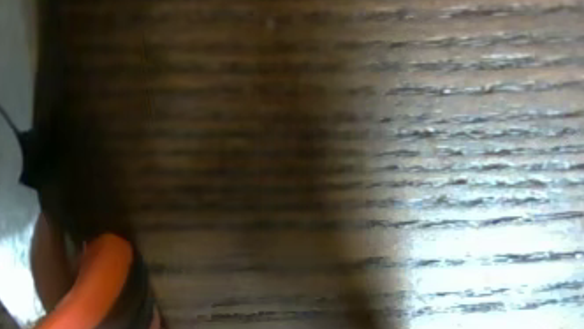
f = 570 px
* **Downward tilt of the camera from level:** 66°
